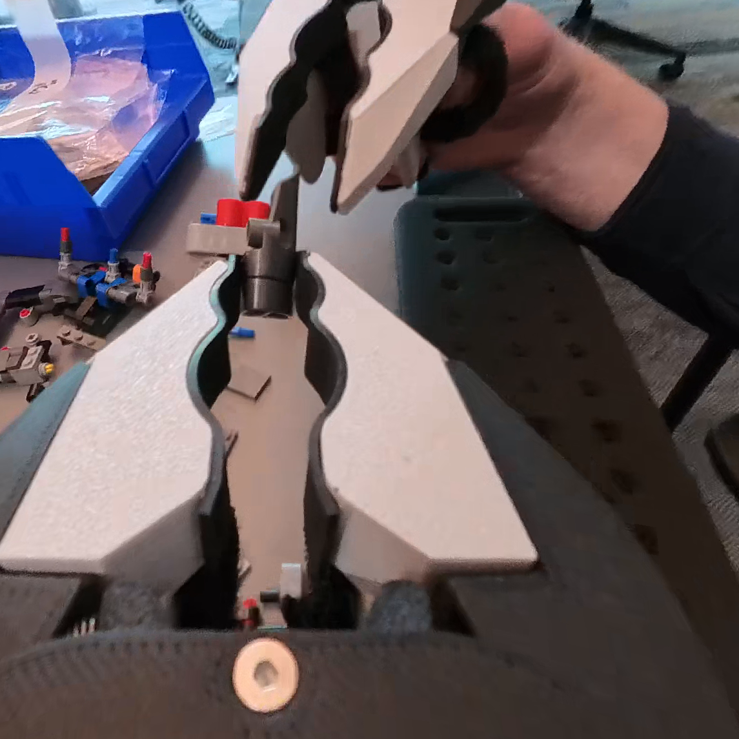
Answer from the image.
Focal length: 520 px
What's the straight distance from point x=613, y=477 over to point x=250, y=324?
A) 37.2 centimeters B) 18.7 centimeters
B) 18.7 centimeters

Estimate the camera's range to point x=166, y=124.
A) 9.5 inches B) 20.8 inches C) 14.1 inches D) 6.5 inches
C) 14.1 inches

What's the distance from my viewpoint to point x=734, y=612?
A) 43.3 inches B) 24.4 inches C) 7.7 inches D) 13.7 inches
C) 7.7 inches

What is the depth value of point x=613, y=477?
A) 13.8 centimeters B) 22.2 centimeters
B) 22.2 centimeters

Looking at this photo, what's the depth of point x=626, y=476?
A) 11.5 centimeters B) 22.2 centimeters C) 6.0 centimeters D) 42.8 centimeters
B) 22.2 centimeters

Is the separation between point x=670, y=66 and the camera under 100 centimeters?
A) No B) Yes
A) No

